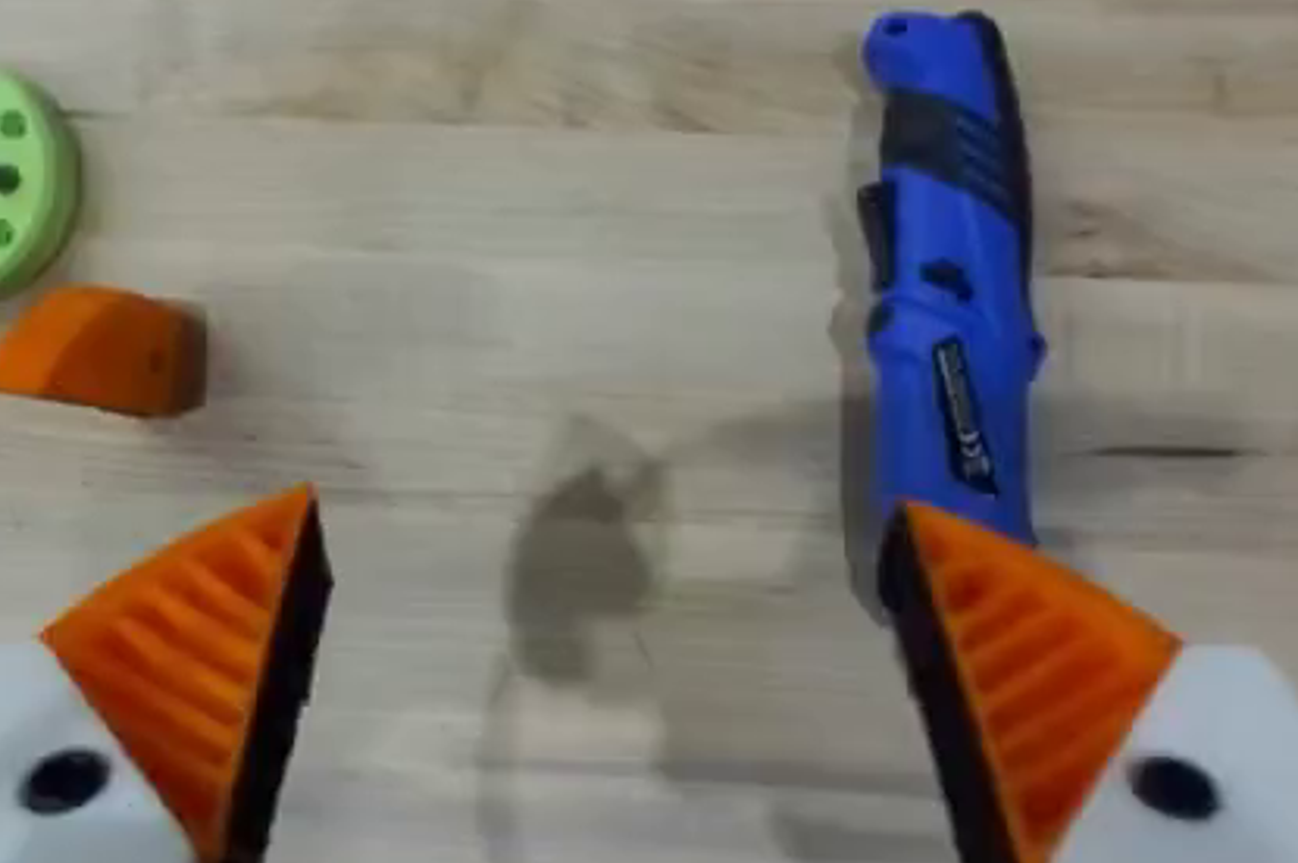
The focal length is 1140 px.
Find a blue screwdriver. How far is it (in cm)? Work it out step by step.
Position in the image: (955, 307)
Edge pixels: (875, 300), (1031, 303)
Apparent span = √((1031 - 875)² + (303 - 300)²) = 156 px
Real span ≈ 4.8 cm
Distance = focal length × real span / apparent span = 1140 × 4.8 / 156 = 35.1 cm
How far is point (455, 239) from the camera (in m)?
0.41
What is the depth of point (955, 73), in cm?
36.0
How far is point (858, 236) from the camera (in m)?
0.40
